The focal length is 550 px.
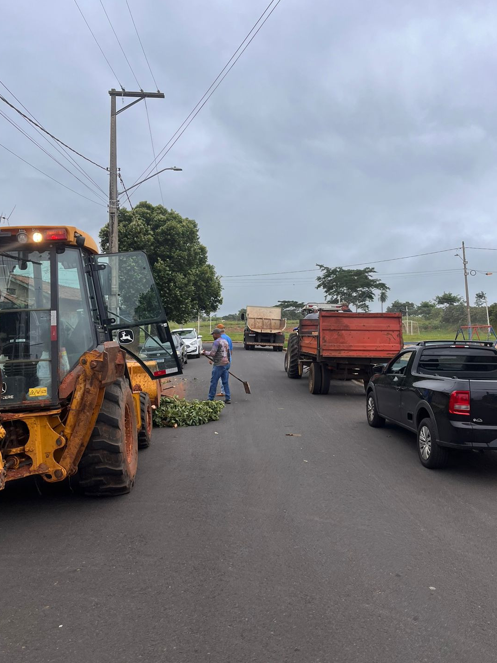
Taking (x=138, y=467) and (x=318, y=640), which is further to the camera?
(x=138, y=467)

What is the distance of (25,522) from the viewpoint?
16.9ft

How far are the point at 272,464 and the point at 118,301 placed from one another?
2.98m

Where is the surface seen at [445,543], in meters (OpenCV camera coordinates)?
(1.65, 1.77, 4.64)

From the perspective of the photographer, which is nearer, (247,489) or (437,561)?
(437,561)

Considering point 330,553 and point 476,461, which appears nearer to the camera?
point 330,553

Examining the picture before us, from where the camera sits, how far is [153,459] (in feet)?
25.2

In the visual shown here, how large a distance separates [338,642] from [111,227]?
18.4m

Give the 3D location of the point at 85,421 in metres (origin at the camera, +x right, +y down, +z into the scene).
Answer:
(-1.46, 0.81, 5.02)

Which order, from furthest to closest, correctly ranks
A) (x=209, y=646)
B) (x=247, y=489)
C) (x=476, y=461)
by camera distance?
(x=476, y=461), (x=247, y=489), (x=209, y=646)

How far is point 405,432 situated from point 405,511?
13.9ft

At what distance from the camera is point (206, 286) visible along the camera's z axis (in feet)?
117

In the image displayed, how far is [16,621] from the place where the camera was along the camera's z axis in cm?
347

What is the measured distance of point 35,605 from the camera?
3664 millimetres

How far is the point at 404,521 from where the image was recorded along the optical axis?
5.16 metres

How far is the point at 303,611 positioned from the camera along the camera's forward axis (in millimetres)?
3542

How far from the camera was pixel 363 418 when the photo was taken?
429 inches

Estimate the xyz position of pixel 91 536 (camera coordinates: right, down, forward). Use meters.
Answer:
(-1.35, 1.76, 4.82)

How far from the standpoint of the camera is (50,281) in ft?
17.8

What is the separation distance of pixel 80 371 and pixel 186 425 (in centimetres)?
538

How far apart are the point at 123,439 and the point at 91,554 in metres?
1.37

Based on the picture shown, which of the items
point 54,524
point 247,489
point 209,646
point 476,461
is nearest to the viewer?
point 209,646

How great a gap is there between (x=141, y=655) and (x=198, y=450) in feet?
16.7
